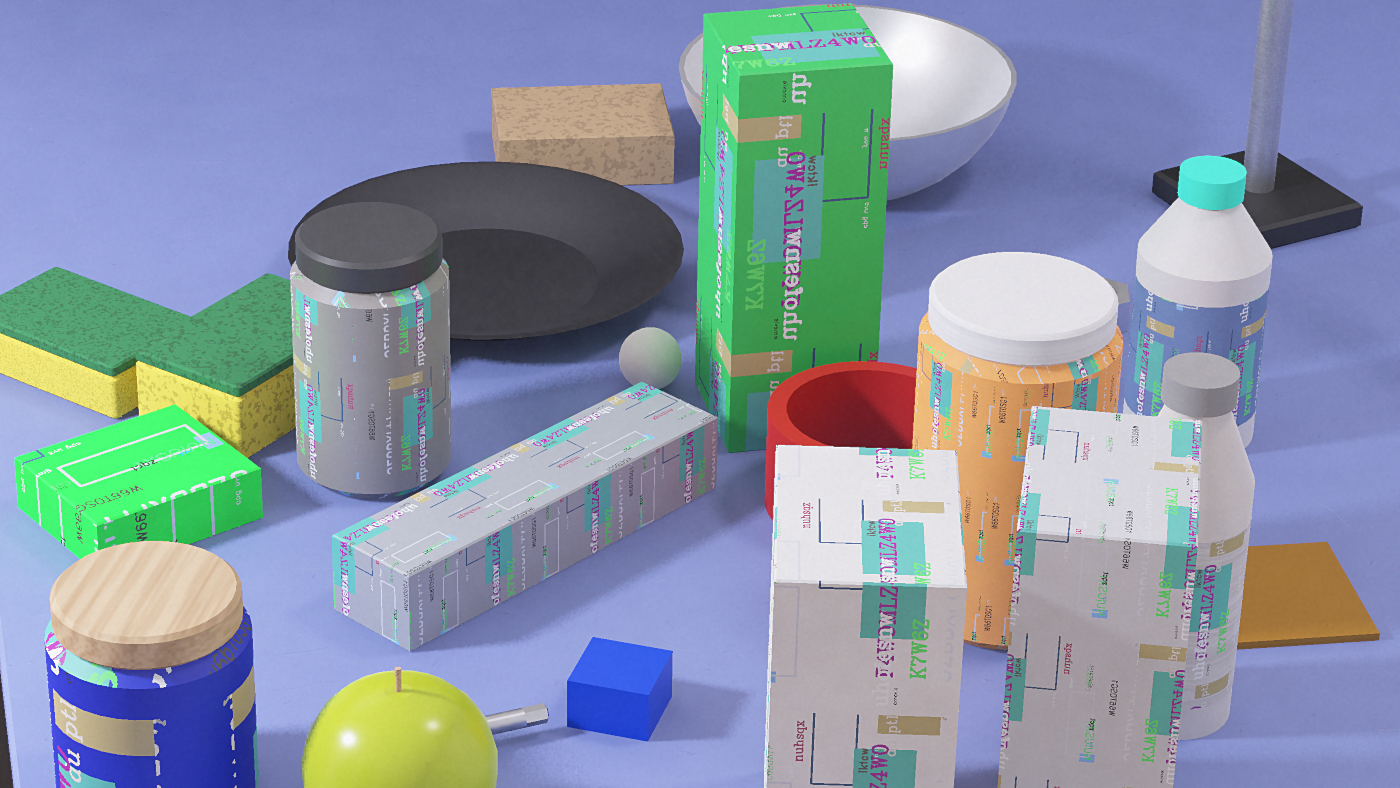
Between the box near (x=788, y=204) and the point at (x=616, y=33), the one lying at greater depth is the point at (x=616, y=33).
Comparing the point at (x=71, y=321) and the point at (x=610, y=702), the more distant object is the point at (x=71, y=321).
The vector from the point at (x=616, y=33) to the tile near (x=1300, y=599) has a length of 0.68 meters.
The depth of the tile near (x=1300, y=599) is 1.57 meters.
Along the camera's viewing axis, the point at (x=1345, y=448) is 1.70 meters out.
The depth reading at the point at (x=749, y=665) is 1.52 meters.
